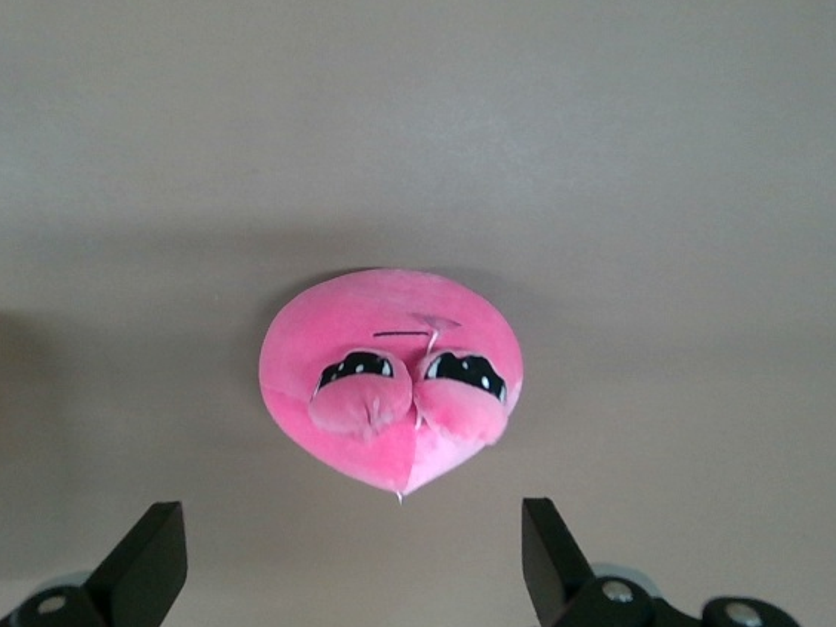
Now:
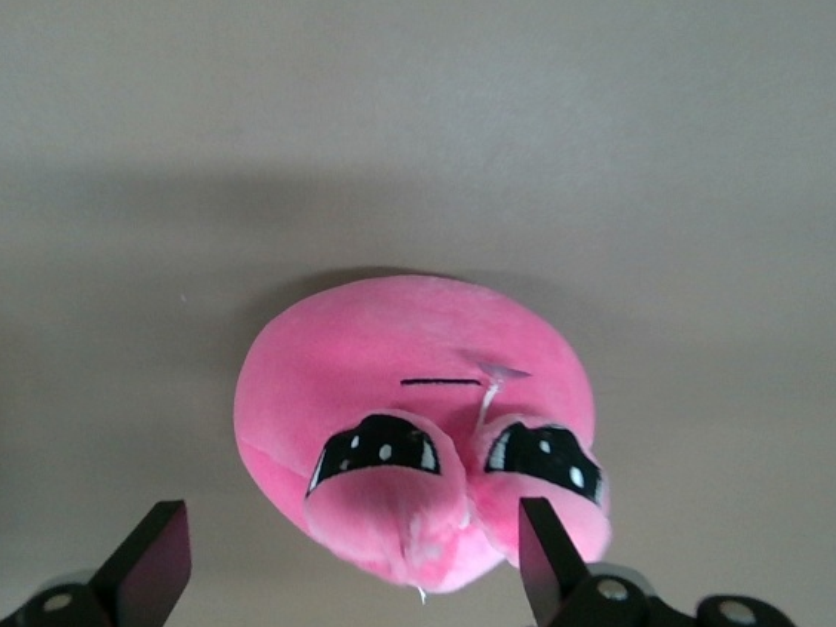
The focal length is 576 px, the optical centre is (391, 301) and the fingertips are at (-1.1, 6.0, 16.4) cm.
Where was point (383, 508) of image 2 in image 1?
[357, 396]
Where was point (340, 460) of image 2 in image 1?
[331, 375]
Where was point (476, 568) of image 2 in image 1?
[433, 464]
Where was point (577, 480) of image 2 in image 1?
[485, 384]
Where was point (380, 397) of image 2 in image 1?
[358, 344]
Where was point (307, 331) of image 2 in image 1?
[309, 307]
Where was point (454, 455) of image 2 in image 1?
[404, 370]
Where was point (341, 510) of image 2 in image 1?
[332, 402]
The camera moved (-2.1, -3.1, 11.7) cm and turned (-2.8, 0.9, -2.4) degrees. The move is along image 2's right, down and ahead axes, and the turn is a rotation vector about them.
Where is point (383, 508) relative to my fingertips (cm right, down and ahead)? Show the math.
Match in image 1: (357, 396)
Lens distortion: small
With the camera's turn undone = (357, 396) rotated by (2.8, -0.9, 2.4) degrees = (345, 366)
Disparity in y = 366 - 508 = -142 px
Pixels from centre = 366 - 301 = 65 px
Depth = (focal length × move down - pixels from centre × move ahead) / disparity = (576 × (-3.1) - 65 × 11.7) / (-142) = (-1785.6 - 760.5) / (-142) = -2546.1 / (-142) = 17.9 cm
Right of the camera = (x - centre x) × depth / focal length = (383 - 391) × 17.9 / 576 = -0.2 cm
Down from the camera = (y - centre y) × depth / focal length = (508 - 301) × 17.9 / 576 = 6.4 cm
Offset = (right, down, depth) - fingertips = (-0.2, 6.4, 17.9) - (-1.1, 6.0, 16.4) = (0.9, 0.4, 1.5) cm
Between the fingers? no
